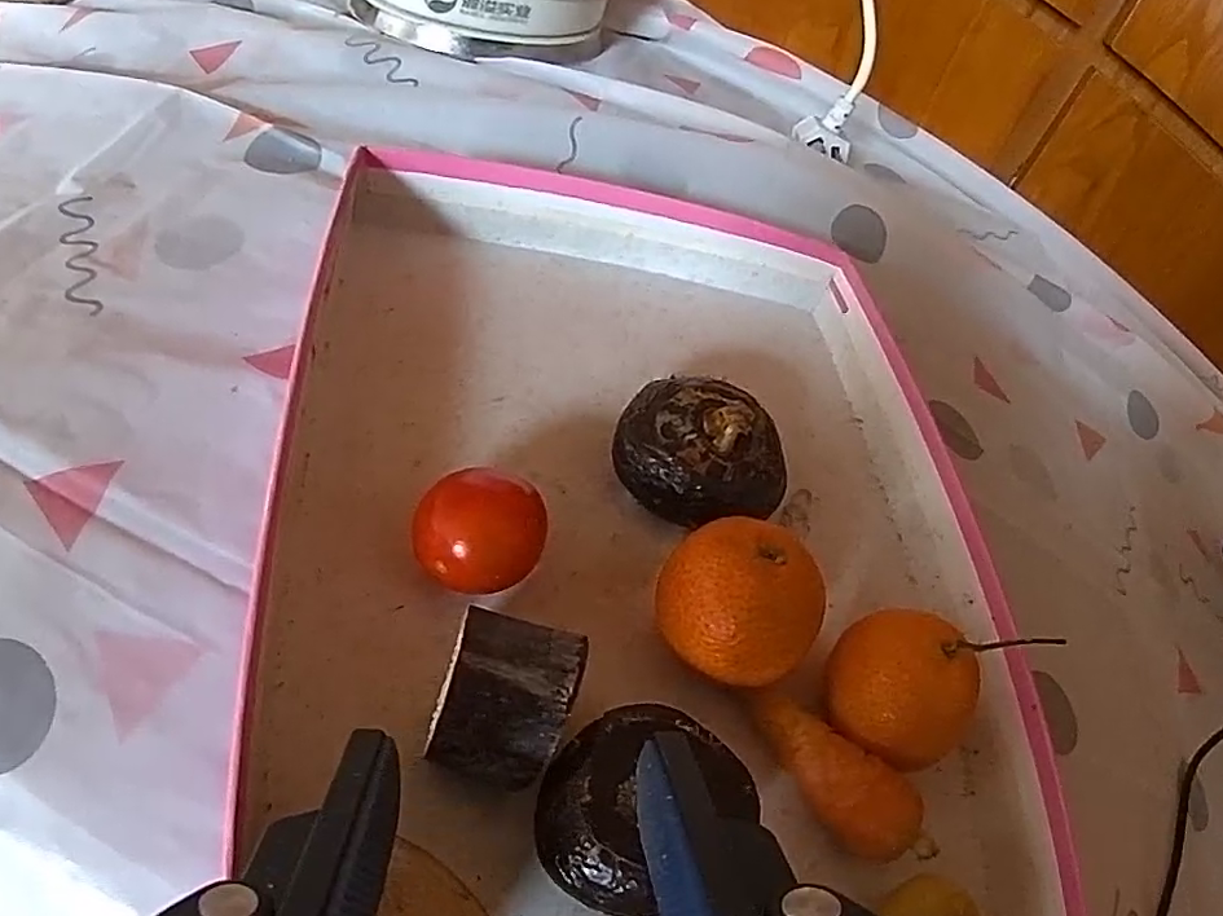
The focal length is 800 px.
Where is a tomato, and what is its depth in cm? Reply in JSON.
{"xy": [480, 525], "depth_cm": 16.9}
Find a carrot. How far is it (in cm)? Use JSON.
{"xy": [854, 795], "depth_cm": 16.0}
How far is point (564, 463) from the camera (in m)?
0.214
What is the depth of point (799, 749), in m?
0.170
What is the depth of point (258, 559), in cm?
14.4
